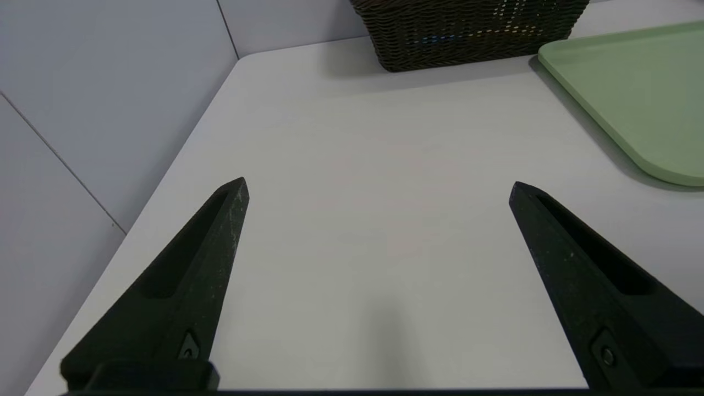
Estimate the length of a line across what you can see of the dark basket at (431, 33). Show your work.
Real size ≈ 24.2 cm
Edges: (370, 35), (568, 35)
Size in pixels = 568 - 370 = 198 px
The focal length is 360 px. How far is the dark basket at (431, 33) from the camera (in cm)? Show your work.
Depth = focal length * real size / size in pixels = 360 * 24.2 / 198 = 44.0 cm
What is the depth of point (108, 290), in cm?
26.9
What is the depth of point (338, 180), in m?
0.321
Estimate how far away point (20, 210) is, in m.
0.239
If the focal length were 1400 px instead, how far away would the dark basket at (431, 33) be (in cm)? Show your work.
Depth = focal length * real size / size in pixels = 1400 * 24.2 / 198 = 171.1 cm
